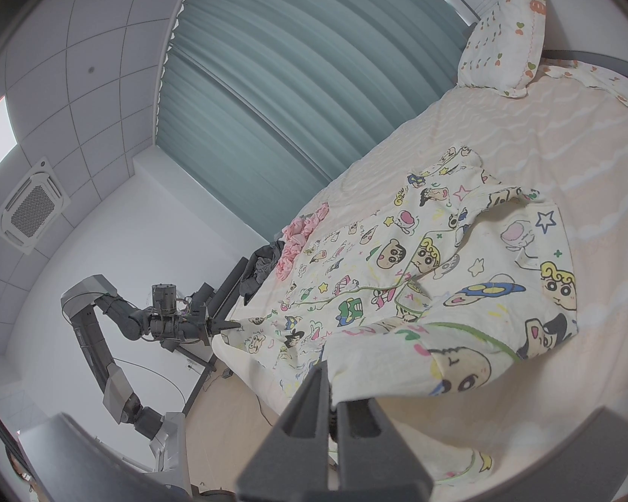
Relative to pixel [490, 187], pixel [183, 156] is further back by 2.3 m.
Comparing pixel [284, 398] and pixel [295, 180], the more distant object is pixel [295, 180].
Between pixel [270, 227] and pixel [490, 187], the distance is 2.8 m.
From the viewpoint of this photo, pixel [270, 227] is 2.8 m away.
